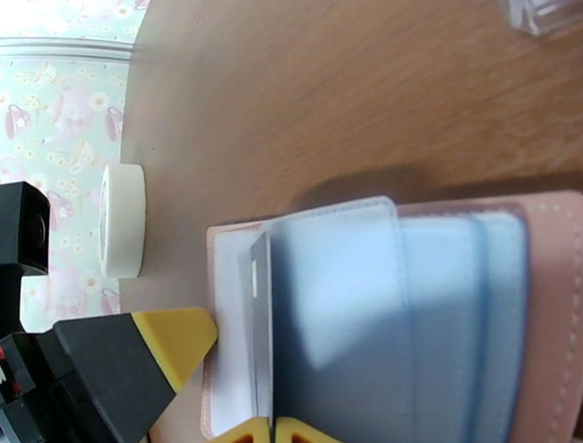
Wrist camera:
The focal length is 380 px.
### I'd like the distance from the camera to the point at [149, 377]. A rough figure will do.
I'd estimate 5 inches.

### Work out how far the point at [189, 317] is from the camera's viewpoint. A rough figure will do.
About 6 inches.

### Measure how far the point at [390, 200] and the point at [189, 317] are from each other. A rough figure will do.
Estimated: 4 inches.

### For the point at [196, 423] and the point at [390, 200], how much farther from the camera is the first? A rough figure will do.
It's 5 inches farther away.

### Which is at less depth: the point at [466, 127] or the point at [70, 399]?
I'd say the point at [466, 127].

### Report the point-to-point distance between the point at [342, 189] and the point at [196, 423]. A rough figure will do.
Around 7 inches.

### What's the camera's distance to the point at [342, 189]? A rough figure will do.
Close to 4 inches.

